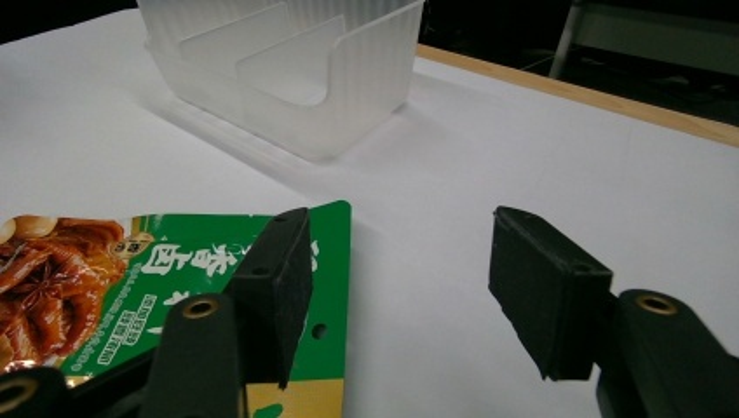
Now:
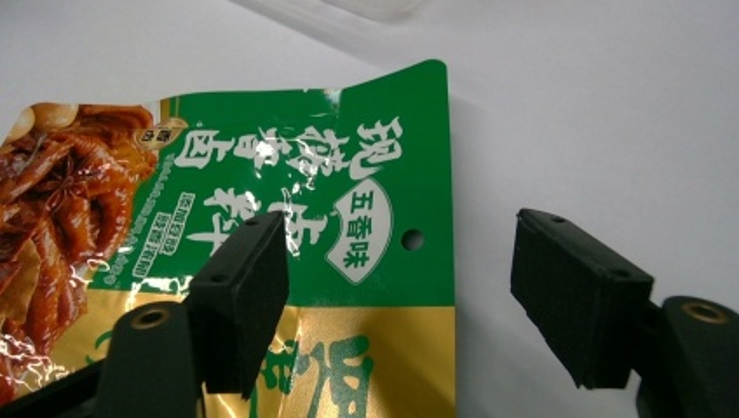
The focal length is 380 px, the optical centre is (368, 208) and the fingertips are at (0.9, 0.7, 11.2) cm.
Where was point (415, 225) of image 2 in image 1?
[322, 320]
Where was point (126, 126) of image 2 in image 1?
[100, 238]
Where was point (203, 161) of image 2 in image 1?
[165, 269]
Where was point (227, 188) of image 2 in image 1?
[183, 291]
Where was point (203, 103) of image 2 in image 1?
[168, 222]
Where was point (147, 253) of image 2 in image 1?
[111, 344]
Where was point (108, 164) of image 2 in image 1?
[83, 270]
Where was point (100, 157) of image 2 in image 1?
[76, 264]
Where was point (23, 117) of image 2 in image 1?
[5, 227]
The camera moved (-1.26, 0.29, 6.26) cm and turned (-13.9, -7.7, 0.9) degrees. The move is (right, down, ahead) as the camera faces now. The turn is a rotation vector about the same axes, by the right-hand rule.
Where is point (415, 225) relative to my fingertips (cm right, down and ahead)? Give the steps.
Match in image 1: (322, 320)
Lens distortion: small
With the camera's turn undone = (322, 320) rotated by (13.9, 7.7, -0.9) degrees = (375, 224)
Shift in x = 375 - 415 = -40 px
Pixels from centre = 375 - 368 = 7 px
Depth = (focal length * move right - pixels from centre * move ahead) / shift = (380 * (-1.26) - 7 * 6.26) / (-40) = (-478.8 - 43.82) / (-40) = -522.62 / (-40) = 13.1 cm
Right of the camera = (x - centre x) * depth / focal length = (415 - 368) * 13.1 / 380 = 1.6 cm
Down from the camera = (y - centre y) * depth / focal length = (225 - 208) * 13.1 / 380 = 0.6 cm
Offset = (right, down, depth) - fingertips = (1.6, 0.6, 13.1) - (0.9, 0.7, 11.2) = (0.7, -0.1, 1.9) cm
If I closed now, would that point be between the fingertips? no
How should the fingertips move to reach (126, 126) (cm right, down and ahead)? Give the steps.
Match in image 1: (100, 238)
Lens distortion: small
With the camera's turn undone = (100, 238) rotated by (13.9, 7.7, -0.9) degrees = (168, 150)
Shift in x = 168 - 126 = 42 px
Pixels from centre = 168 - 368 = -200 px
Depth = (focal length * move right - pixels from centre * move ahead) / shift = (380 * (-1.26) - (-200) * 6.26) / 42 = (-478.8 - (-1252)) / 42 = 773.2 / 42 = 18.4 cm
Right of the camera ~ -11.9 cm
Down from the camera ~ -4.0 cm
Offset = (right, down, depth) - fingertips = (-11.9, -4.0, 18.4) - (0.9, 0.7, 11.2) = (-12.8, -4.7, 7.2) cm
If I closed now, would that point be between the fingertips? no
